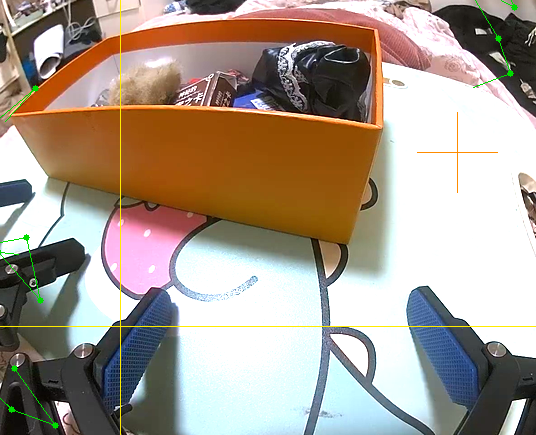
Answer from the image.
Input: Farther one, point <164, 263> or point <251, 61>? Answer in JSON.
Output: {"value": "point <251, 61>"}
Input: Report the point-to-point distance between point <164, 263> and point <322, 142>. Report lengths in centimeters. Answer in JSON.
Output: {"value_cm": 9.2}
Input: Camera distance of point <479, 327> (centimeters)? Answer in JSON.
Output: {"value_cm": 9.1}
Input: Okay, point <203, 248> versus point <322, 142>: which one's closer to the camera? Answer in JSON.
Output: {"value": "point <322, 142>"}
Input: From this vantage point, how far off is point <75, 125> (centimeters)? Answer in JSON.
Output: {"value_cm": 11.7}
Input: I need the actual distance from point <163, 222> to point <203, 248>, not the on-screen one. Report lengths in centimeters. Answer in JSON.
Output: {"value_cm": 2.9}
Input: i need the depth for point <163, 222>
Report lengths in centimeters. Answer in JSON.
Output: {"value_cm": 14.1}
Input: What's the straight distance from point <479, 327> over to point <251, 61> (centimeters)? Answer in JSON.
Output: {"value_cm": 22.6}
